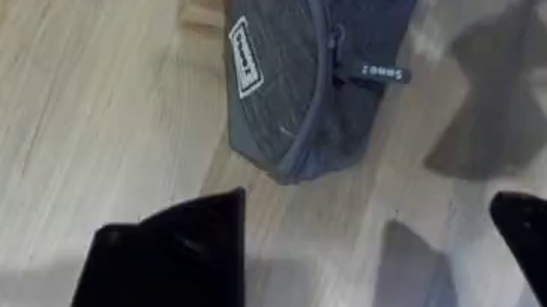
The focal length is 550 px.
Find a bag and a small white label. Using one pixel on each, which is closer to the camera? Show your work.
Bag: pixel (313, 30), depth ≈ 24.1 cm
Small white label: pixel (249, 80), depth ≈ 28.1 cm
Depths: 24.1 < 28.1
Closer: bag
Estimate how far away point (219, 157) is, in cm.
30.5
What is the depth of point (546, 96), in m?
0.338
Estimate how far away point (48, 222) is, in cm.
28.7
